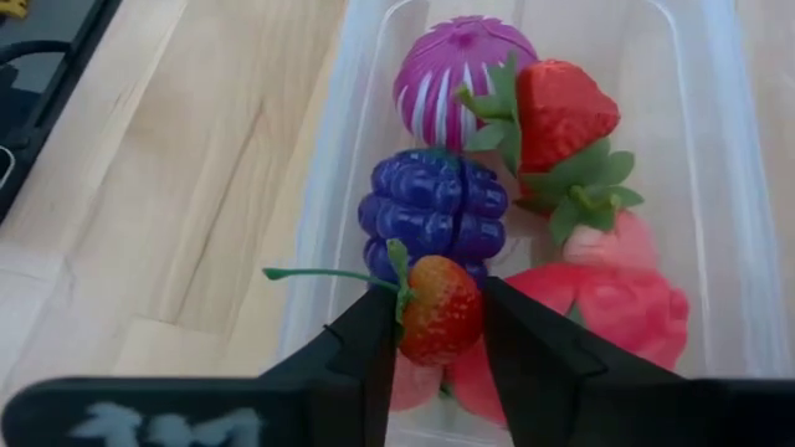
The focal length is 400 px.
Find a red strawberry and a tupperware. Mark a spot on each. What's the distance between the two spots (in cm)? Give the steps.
Red strawberry: pixel (569, 116), depth: about 12.0 cm
Tupperware: pixel (655, 47), depth: about 18.2 cm
Offset across the image: about 8.2 cm
Depth offset = 18.2 - 12.0 = 6.2 cm
Distance = sqrt(offset across the image^2 + depth offset^2) = sqrt(8.2^2 + 6.2^2) = 10.3 cm
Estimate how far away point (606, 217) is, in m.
0.127
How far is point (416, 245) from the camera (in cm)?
11.9
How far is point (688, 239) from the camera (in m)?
0.152
